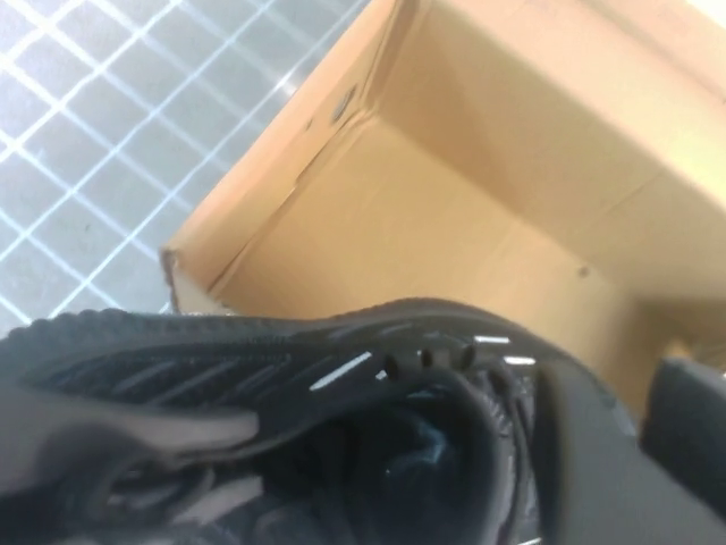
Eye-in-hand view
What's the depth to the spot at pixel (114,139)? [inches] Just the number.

18.3

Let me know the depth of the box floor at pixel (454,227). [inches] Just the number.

19.2

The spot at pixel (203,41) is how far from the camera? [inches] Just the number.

19.7

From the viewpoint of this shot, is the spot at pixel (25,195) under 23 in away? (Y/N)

Y

